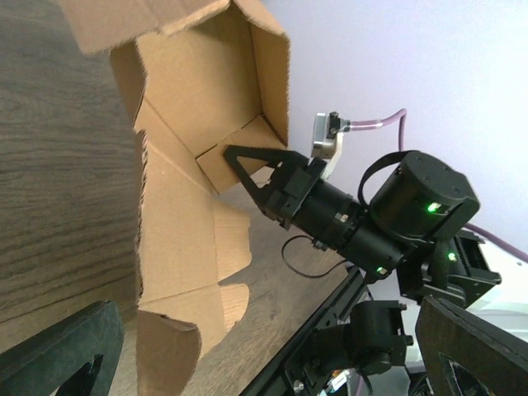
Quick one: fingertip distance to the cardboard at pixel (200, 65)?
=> Estimated at 20cm.
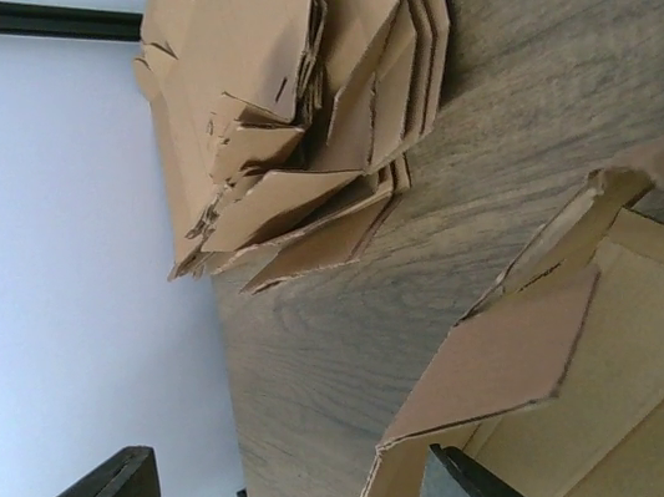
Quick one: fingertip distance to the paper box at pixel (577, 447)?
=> Estimated at 19cm.
